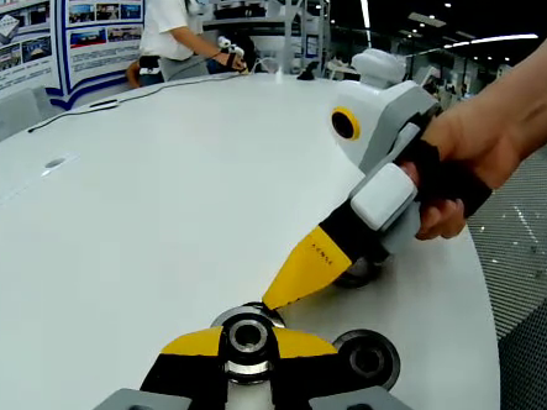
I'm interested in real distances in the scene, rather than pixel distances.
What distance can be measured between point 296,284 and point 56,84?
233.2 centimetres

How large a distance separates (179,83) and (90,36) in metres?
1.45

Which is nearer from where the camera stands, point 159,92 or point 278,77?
point 159,92

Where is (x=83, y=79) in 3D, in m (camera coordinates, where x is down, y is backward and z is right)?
(-1.097, -1.610, -1.583)

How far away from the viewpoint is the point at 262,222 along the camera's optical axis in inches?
9.19

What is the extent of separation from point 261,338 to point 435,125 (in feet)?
0.53

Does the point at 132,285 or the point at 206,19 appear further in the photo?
the point at 206,19

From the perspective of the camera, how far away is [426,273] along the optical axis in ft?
0.62

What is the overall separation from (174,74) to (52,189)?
1.33 metres

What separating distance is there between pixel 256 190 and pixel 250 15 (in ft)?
7.99

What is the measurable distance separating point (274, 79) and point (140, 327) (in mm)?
1269

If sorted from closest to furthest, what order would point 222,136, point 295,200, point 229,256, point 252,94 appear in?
point 229,256 → point 295,200 → point 222,136 → point 252,94

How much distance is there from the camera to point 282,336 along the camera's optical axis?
10.3 centimetres

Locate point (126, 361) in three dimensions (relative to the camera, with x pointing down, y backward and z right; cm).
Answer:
(9.0, -11.3, -8.2)

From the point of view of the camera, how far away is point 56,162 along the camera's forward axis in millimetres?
331

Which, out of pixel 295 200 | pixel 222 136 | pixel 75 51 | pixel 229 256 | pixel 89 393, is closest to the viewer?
pixel 89 393

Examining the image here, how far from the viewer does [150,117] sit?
539 mm

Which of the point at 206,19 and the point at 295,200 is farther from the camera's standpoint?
the point at 206,19

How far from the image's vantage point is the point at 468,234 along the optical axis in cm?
23.5

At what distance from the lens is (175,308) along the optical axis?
151 millimetres

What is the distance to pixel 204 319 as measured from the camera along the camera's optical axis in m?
0.15

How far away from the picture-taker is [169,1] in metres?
1.01

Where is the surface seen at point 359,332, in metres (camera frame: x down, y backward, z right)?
(0.070, -0.127, 0.049)
